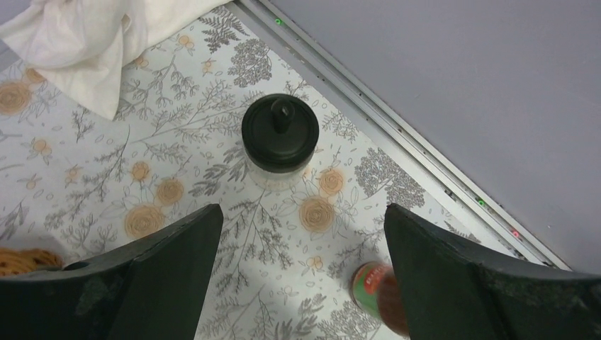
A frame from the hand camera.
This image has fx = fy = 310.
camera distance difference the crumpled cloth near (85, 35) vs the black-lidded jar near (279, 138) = 44 mm
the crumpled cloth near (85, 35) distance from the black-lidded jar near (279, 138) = 215 mm
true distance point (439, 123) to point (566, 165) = 136 mm
